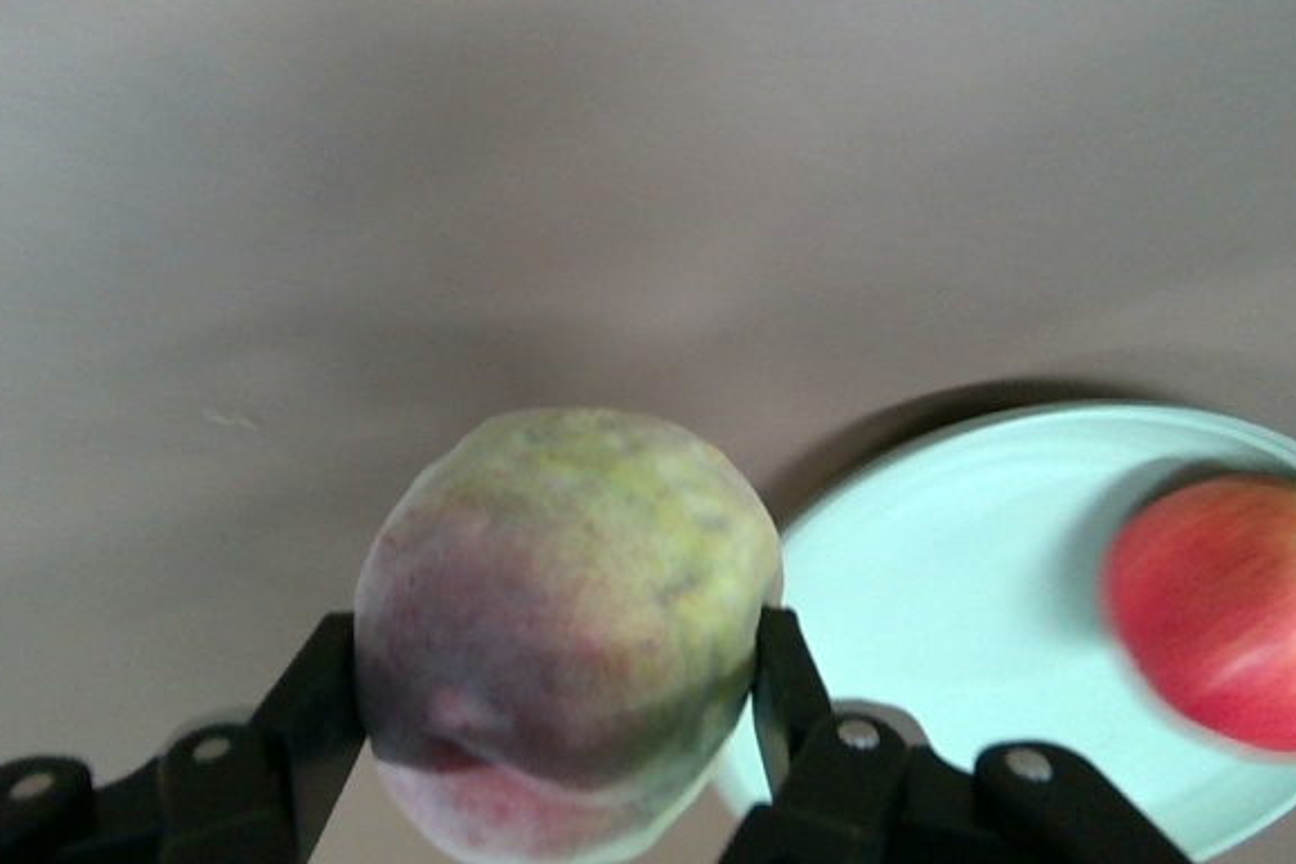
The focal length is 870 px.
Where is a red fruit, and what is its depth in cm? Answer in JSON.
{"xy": [1227, 607], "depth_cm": 21.2}
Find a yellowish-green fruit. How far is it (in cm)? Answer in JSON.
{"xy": [569, 630], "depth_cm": 12.0}
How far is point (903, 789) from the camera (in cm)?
10.4
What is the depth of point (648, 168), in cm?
24.5
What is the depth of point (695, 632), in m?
0.127
